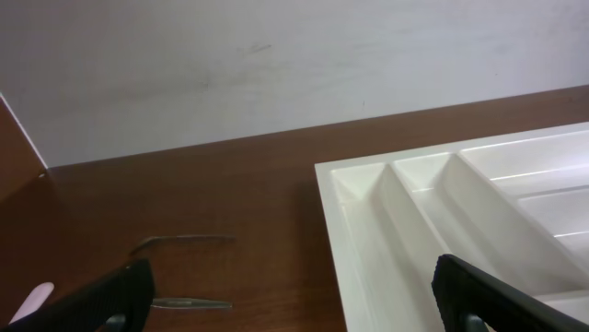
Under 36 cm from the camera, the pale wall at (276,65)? nope
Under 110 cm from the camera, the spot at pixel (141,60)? yep
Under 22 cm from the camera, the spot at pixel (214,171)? nope
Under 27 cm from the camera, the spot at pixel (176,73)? nope
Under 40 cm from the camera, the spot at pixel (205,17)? nope
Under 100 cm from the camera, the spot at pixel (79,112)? yep
